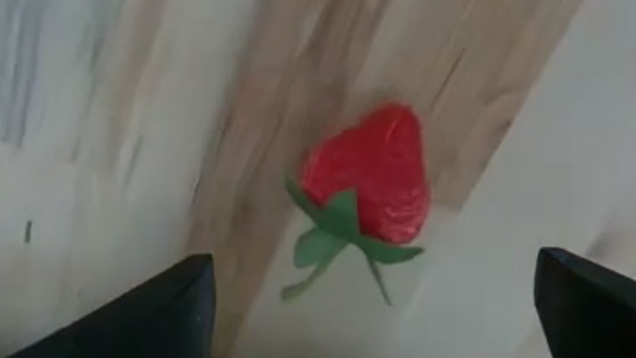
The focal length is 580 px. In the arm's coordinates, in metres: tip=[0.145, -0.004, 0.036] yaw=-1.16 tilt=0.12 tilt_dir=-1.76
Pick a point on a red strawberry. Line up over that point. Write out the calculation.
Red strawberry: at (367, 183)
Spot straight below the gripper: (351, 209)
Gap right in the picture ≈ 0.004 m
Gap up in the picture ≈ 0.007 m
Picture right, in the arm's axes = (cos(yaw), sin(yaw)) = (cos(-1.16), sin(-1.16)) = (0.399, -0.917)
Picture up, in the arm's axes = (-sin(yaw), cos(yaw)) = (0.917, 0.399)
Move = gap right × picture right + gap up × picture up = 0.004 × (0.399, -0.917) + 0.007 × (0.917, 0.399) = (0.008, -0.001) m
Goal = tip + move = (0.145, -0.004) + (0.008, -0.001) = (0.153, -0.005) m
Distance to move = √(0.008² + (-0.001)²) = 0.008 m
Lined up to begin with (within 0.02 m)? 0.008 < 0.02, so yes
